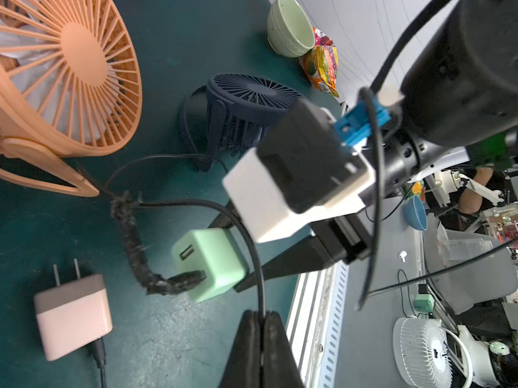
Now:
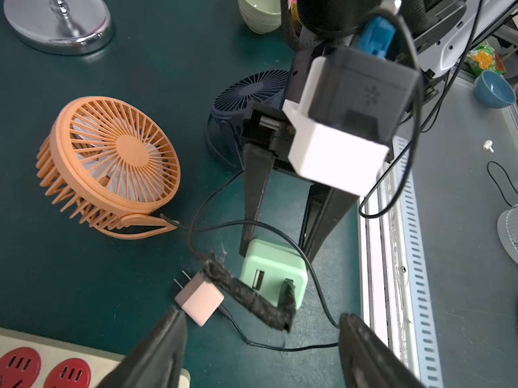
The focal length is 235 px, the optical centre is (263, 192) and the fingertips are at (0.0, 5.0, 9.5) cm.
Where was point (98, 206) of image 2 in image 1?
out of view
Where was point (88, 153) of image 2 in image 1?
[2, 16]
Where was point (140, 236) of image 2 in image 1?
[24, 182]
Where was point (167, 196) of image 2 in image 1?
[104, 147]
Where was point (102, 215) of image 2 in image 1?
out of view
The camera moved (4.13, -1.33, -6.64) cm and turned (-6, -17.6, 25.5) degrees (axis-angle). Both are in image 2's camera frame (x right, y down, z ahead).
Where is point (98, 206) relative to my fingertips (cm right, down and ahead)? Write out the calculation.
Same point in image 1: out of view, so can't triangulate
Estimated depth ≈ 22.0 cm
Right of the camera = (x - centre x) * depth / focal length = (98 - 263) * 22.0 / 235 = -15.4 cm
Down from the camera = (y - centre y) * depth / focal length = (206 - 192) * 22.0 / 235 = 1.3 cm
Offset = (right, down, depth) - fingertips = (-15.4, 1.3, 22.0) - (0.0, 5.0, 9.5) = (-15.4, -3.7, 12.5) cm
If I closed now, would that point be between the fingertips? no
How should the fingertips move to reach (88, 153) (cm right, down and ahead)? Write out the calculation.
Same point in image 1: (2, 16)
Lens distortion: small, but non-square pixels can throw off triangulation
Estimated depth ≈ 21.8 cm
Right of the camera ≈ -16.3 cm
Down from the camera ≈ -3.4 cm
Offset = (right, down, depth) - fingertips = (-16.3, -3.4, 21.8) - (0.0, 5.0, 9.5) = (-16.3, -8.4, 12.3) cm
If I closed now, would that point be between the fingertips? no
